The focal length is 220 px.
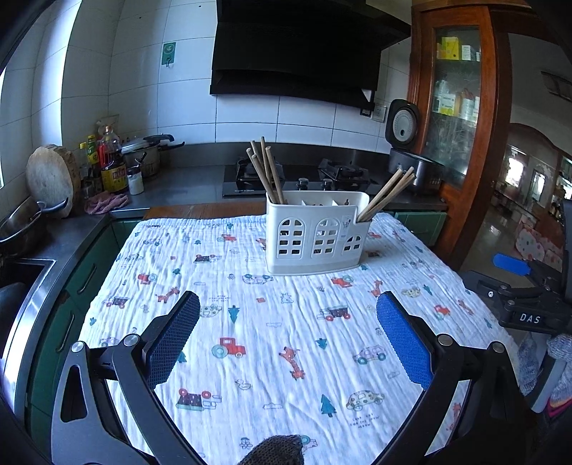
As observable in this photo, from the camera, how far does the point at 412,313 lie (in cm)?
33.2

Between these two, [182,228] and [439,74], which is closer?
[182,228]

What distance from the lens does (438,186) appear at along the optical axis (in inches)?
39.42

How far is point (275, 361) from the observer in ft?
0.839

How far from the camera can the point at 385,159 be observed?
1.323m

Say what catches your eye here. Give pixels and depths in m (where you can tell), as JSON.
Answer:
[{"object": "patterned tablecloth", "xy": [272, 322], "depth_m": 0.314}, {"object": "round chopping board", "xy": [49, 175]}, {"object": "wooden cabinet", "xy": [461, 107]}, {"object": "white utensil caddy", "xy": [316, 236], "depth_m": 0.377}, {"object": "rice cooker", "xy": [410, 150]}, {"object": "sink", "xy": [18, 286]}]

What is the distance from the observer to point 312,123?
1.139m

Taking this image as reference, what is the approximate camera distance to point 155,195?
0.718 m

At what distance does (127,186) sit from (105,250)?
0.310 m

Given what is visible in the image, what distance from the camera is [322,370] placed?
9.75 inches

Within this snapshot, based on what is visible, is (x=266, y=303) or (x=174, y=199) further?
(x=174, y=199)

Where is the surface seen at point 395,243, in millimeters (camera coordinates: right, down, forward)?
(289, 32, 545)

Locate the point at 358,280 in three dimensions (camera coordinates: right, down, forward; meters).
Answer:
(0.136, 0.097, 0.409)

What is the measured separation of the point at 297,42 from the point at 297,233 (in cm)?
102.5

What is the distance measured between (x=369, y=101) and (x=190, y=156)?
1.055 meters

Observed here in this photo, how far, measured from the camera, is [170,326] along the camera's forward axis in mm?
78

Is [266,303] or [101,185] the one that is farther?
[101,185]

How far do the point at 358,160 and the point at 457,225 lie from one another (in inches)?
28.42
